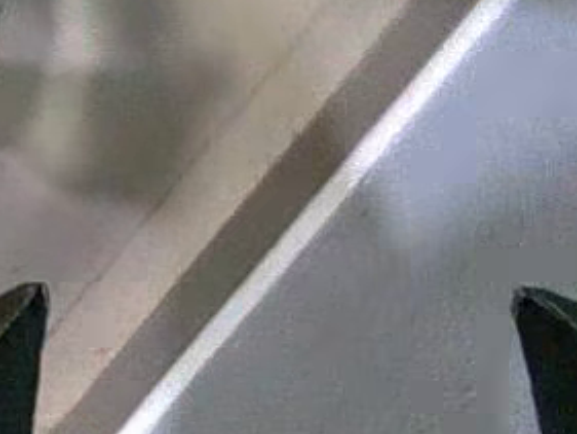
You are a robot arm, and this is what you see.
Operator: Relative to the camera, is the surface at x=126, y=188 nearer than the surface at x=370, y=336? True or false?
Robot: False.
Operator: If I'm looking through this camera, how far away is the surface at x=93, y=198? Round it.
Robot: 26 inches.
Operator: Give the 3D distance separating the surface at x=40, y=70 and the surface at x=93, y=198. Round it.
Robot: 4 inches.
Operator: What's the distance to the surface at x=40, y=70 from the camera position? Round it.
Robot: 25 inches.
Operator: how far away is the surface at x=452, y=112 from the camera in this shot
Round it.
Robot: 23 inches.
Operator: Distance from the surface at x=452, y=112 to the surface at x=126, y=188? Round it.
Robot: 10 inches.
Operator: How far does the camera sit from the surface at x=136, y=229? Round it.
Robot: 27 inches.
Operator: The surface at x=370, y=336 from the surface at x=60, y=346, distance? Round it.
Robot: 12 inches.
